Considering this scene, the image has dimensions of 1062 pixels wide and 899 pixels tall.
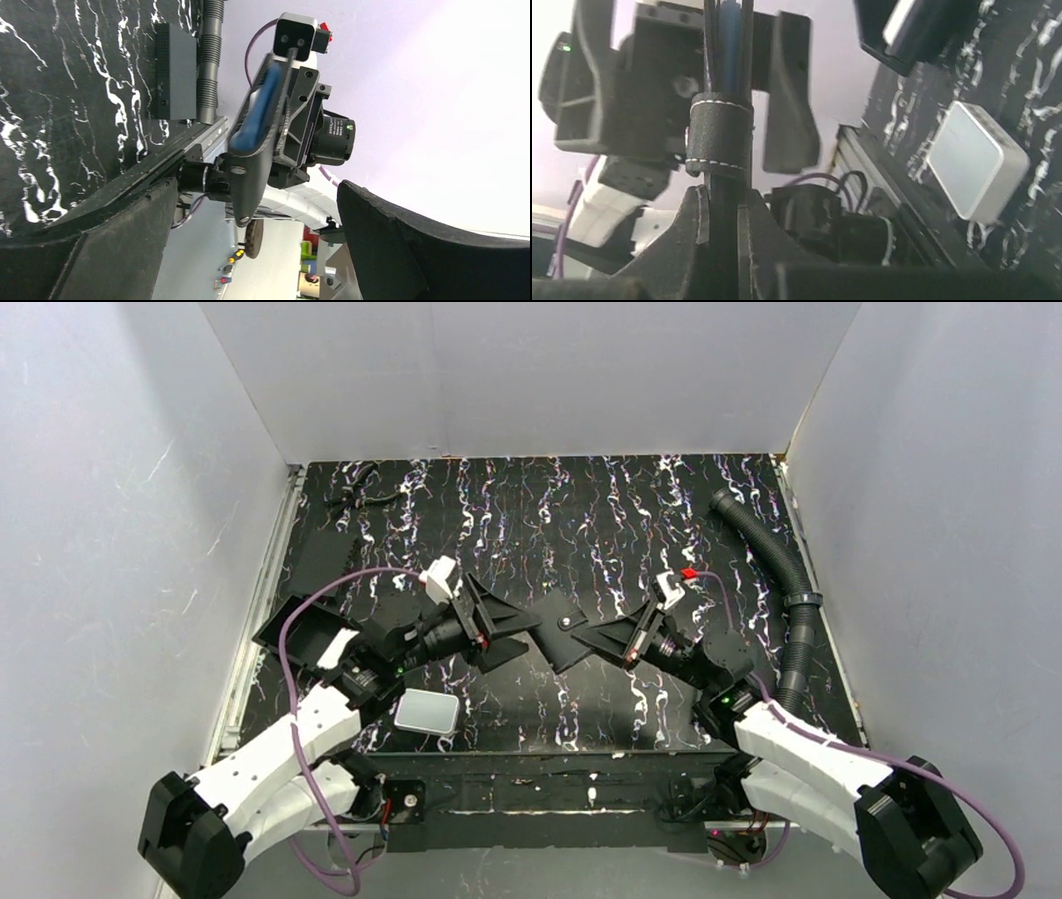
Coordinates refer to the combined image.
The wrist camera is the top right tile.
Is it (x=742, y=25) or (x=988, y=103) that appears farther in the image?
(x=988, y=103)

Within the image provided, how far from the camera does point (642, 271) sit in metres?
0.08

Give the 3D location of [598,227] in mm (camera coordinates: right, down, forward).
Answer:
(-234, 92, 529)

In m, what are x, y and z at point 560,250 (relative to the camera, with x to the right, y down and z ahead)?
(-0.291, 0.125, 0.547)

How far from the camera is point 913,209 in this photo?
542 mm

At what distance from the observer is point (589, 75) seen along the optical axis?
24.6cm

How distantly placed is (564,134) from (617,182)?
0.18 meters

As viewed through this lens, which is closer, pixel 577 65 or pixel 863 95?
pixel 577 65

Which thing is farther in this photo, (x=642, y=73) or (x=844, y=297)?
(x=642, y=73)

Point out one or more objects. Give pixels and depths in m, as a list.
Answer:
- light grey rectangle [907, 9]: 0.530 m

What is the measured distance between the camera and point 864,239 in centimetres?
53.9

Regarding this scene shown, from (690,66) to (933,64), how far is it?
14.18 inches

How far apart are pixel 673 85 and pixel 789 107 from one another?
7.8cm

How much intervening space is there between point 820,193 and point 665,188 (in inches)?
7.26

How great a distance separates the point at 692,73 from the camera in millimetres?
287

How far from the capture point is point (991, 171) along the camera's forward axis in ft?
1.27

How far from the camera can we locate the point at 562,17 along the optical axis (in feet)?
2.31

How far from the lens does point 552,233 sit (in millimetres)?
804
